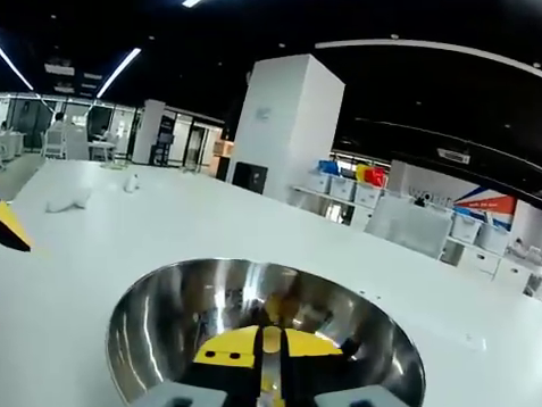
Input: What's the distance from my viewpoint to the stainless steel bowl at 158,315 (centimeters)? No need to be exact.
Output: 14
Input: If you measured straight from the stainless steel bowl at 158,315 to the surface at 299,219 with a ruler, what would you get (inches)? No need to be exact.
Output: 32
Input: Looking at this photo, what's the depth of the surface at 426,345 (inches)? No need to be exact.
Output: 10
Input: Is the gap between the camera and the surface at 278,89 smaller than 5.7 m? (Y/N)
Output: Y
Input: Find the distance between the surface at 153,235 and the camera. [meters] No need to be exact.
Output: 0.45
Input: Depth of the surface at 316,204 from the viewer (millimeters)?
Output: 3283
